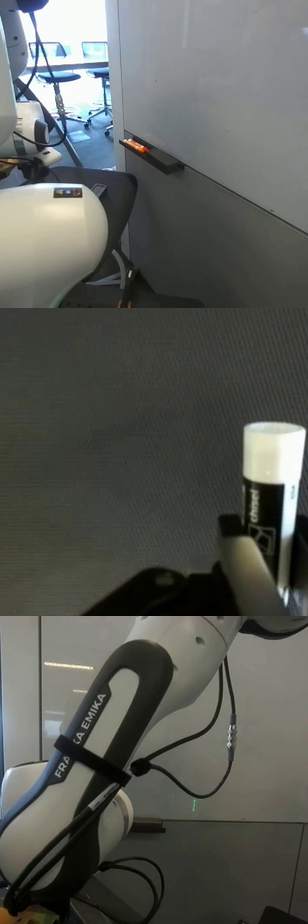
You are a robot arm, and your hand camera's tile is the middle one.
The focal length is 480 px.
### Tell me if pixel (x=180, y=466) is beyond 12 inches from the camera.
Nope

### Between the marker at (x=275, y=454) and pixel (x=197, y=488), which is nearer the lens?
The marker at (x=275, y=454)

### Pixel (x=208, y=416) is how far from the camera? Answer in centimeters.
18 centimeters

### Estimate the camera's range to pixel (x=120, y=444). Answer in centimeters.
19 centimeters

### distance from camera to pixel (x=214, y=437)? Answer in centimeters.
19 centimeters

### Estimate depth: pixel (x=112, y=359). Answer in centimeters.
18 centimeters

